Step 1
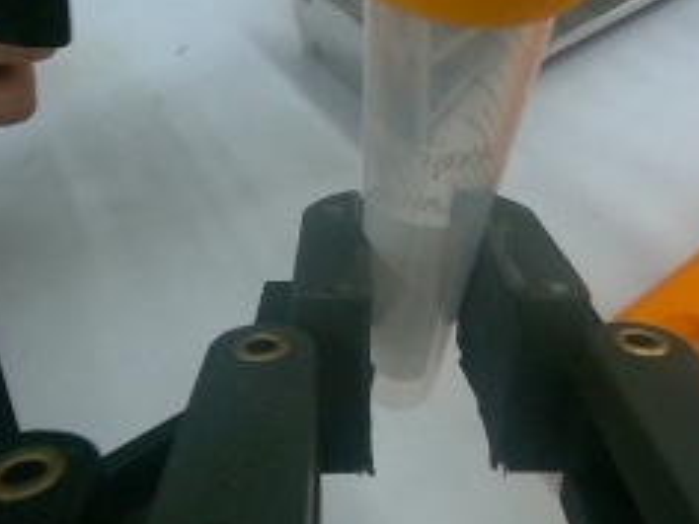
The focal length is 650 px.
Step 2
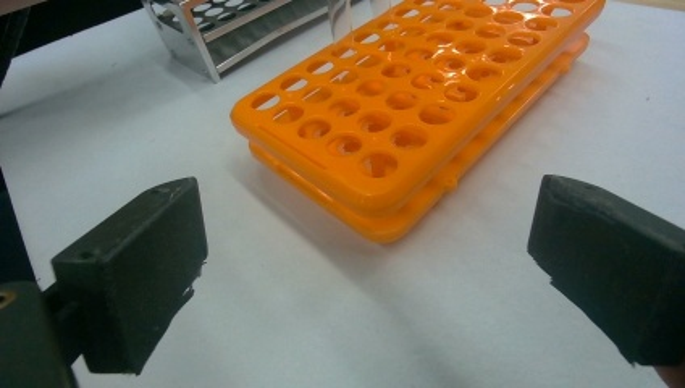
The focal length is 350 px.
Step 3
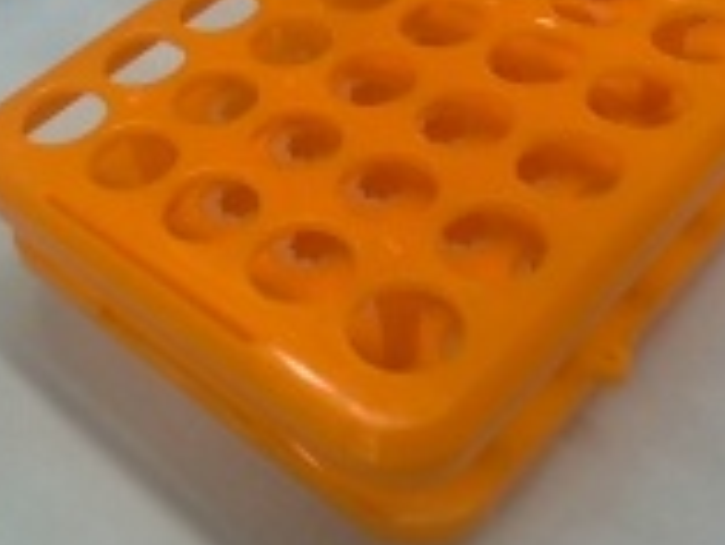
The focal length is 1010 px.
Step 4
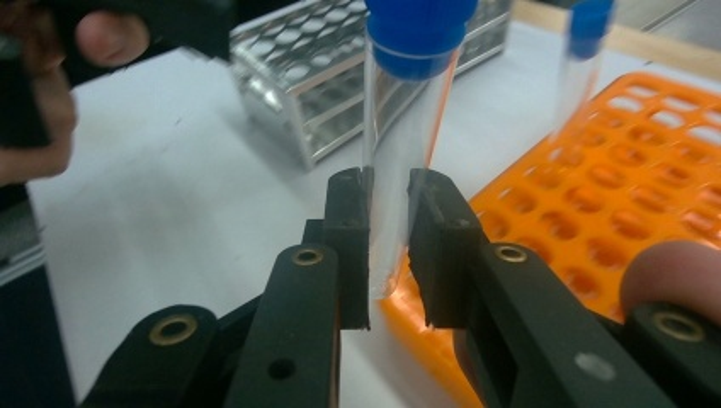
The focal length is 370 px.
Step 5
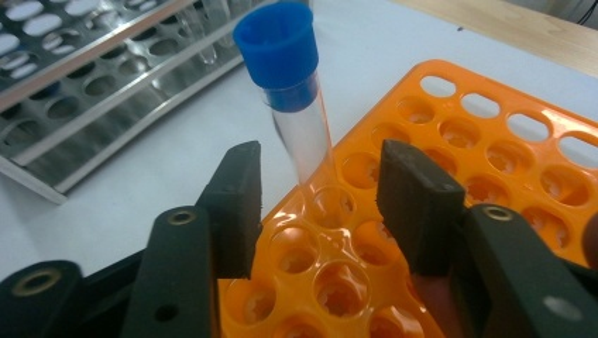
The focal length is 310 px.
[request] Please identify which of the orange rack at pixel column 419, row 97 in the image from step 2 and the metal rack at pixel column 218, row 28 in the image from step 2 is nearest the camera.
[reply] the orange rack
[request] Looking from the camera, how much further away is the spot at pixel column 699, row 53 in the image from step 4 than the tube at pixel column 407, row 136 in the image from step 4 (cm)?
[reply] roughly 31.2 cm
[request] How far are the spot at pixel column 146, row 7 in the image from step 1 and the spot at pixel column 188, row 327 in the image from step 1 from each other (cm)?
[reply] roughly 23.6 cm
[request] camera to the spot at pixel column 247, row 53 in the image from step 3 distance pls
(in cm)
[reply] roughly 20.9 cm
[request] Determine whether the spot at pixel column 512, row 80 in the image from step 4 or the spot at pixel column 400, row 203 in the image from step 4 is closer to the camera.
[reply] the spot at pixel column 400, row 203 in the image from step 4
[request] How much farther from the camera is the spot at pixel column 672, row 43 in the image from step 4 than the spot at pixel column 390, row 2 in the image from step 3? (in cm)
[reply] 17.0 cm
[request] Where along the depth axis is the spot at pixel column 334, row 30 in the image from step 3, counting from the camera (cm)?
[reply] roughly 21.2 cm
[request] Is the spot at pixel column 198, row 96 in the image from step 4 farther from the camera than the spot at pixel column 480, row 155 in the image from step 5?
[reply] yes
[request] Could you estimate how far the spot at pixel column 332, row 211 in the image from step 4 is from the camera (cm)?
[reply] roughly 8.2 cm
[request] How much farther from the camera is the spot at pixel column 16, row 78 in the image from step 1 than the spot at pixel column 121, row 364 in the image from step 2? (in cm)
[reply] 13.4 cm
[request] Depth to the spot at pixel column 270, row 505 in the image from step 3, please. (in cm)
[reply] roughly 19.4 cm
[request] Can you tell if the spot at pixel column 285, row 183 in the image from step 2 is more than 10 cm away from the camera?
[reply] yes
